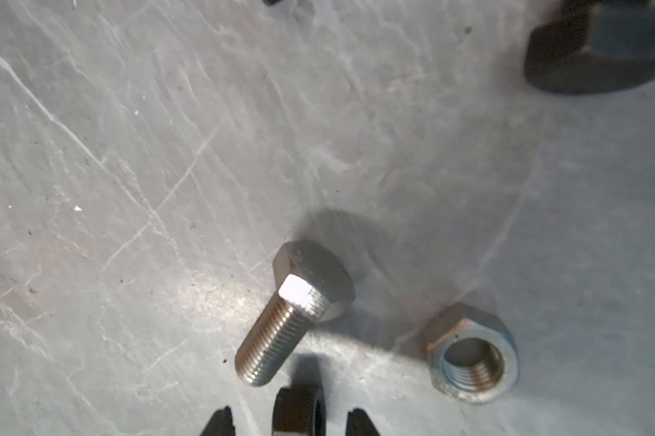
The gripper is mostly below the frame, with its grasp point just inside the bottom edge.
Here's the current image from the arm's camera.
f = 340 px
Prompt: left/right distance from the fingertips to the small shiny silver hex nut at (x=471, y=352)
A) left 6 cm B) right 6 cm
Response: B)

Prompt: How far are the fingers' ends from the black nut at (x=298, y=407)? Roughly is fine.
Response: 2 cm

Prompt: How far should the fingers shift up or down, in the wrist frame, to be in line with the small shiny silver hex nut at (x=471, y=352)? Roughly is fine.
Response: up 1 cm

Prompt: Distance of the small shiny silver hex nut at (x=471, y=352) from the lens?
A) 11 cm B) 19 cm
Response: A)

